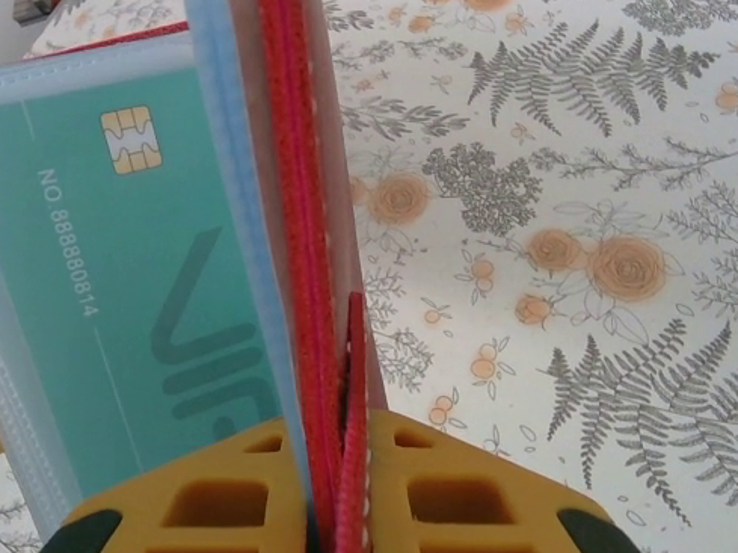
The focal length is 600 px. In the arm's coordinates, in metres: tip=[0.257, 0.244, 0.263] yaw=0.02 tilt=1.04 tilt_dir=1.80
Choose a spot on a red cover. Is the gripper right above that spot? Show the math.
Red cover: pixel (302, 123)
Spot straight below the gripper: (504, 540)
Offset right in the picture ≈ 0.014 m, after correcting for the viewing angle (in raw pixels, the point is left of the landing spot)
Offset up in the picture ≈ 0.021 m
Picture right, in the arm's axes = (cos(yaw), sin(yaw)) = (cos(0.02), sin(0.02)) = (1.000, 0.020)
Picture up, in the arm's axes = (-sin(yaw), cos(yaw)) = (-0.020, 1.000)
Move = offset right * picture right + offset up * picture up = 0.014 * (1.000, 0.020) + 0.021 * (-0.020, 1.000) = (0.014, 0.021) m
New position = tip + move = (0.257, 0.244) + (0.014, 0.021) = (0.271, 0.265) m
Distance to move = sqrt(0.014^2 + 0.021^2) = 0.025 m
Lined up (within 0.02 m)? 0.025 >= 0.02, so no
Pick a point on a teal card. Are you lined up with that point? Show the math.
Teal card: pixel (121, 304)
Spot straight below the gripper: (504, 540)
Offset right in the picture ≈ -0.038 m
Offset up in the picture ≈ 0.026 m
Picture right, in the arm's axes = (cos(yaw), sin(yaw)) = (cos(0.02), sin(0.02)) = (1.000, 0.020)
Picture up, in the arm's axes = (-sin(yaw), cos(yaw)) = (-0.020, 1.000)
Move = offset right * picture right + offset up * picture up = -0.038 * (1.000, 0.020) + 0.026 * (-0.020, 1.000) = (-0.039, 0.025) m
New position = tip + move = (0.257, 0.244) + (-0.039, 0.025) = (0.218, 0.269) m
Distance to move = sqrt((-0.039)^2 + 0.025^2) = 0.046 m
Lined up (within 0.02 m)? 0.046 >= 0.02, so no
